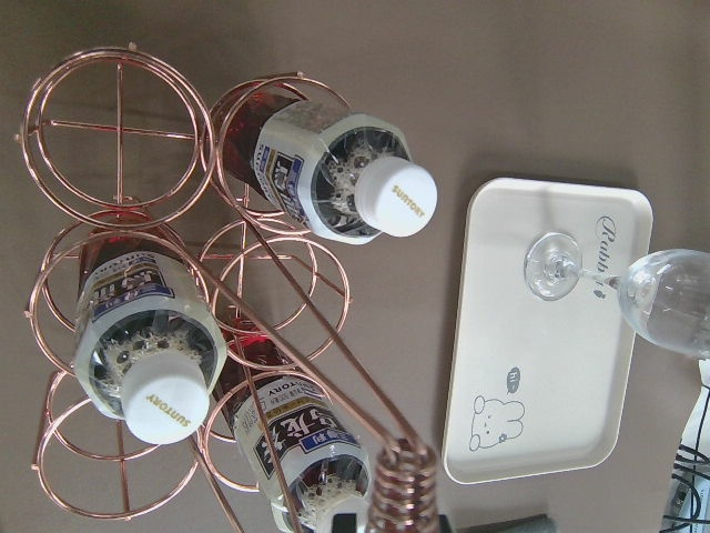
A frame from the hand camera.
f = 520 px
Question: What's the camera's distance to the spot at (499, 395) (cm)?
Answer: About 53.0 centimeters.

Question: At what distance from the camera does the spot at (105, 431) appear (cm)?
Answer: About 40.8 centimeters.

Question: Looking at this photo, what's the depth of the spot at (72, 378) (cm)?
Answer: About 39.4 centimeters.

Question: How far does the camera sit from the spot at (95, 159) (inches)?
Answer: About 14.7 inches.

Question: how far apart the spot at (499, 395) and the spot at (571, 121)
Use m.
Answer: About 0.283 meters.

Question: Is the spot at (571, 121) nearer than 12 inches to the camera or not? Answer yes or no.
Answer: No.

